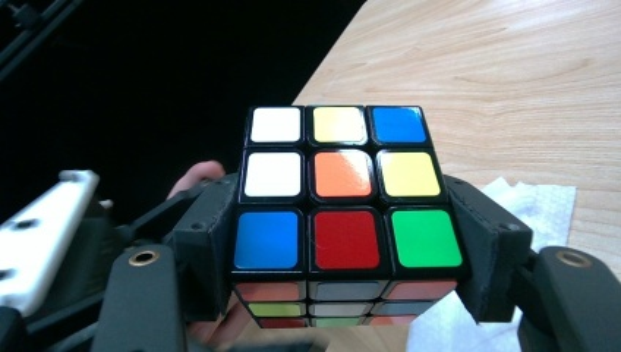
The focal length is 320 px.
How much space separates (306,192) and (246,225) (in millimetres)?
18

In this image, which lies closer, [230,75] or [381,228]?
[381,228]

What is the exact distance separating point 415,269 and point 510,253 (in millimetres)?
20

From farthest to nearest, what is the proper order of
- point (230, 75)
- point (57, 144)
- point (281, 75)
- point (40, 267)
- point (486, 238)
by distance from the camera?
point (281, 75)
point (230, 75)
point (57, 144)
point (40, 267)
point (486, 238)

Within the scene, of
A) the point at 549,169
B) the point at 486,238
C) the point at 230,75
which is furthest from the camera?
the point at 230,75

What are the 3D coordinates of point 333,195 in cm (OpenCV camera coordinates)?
(0.6, 0.5, 8.5)

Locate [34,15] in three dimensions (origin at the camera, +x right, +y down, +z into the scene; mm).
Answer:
(-646, -376, 744)

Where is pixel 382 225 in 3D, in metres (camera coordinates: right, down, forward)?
(0.019, 0.013, 0.081)

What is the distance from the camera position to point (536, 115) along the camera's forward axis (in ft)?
0.72

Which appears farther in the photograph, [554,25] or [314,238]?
[554,25]

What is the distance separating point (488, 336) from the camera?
0.536ft

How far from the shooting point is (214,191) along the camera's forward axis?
87 mm

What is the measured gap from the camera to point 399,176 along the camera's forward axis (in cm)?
8.9

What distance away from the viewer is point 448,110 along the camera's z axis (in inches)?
10.92

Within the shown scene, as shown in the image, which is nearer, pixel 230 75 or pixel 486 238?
pixel 486 238

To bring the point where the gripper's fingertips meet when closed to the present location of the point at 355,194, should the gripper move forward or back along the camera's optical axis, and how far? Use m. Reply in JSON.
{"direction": "back", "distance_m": 0.027}

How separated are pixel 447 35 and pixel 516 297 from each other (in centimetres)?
34.6

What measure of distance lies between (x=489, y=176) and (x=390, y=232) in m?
0.17

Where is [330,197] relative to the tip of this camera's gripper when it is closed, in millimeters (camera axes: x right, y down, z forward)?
(-3, -1, -27)

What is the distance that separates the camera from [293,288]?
79mm

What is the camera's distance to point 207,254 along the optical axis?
6.7cm

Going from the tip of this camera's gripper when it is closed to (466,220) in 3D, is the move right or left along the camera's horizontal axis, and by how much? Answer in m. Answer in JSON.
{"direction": "right", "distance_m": 0.030}

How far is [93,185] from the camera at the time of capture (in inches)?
5.45

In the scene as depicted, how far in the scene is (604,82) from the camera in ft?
0.66

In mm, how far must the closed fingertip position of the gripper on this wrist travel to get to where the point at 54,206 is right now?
117

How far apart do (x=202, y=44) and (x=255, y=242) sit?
1.01 m
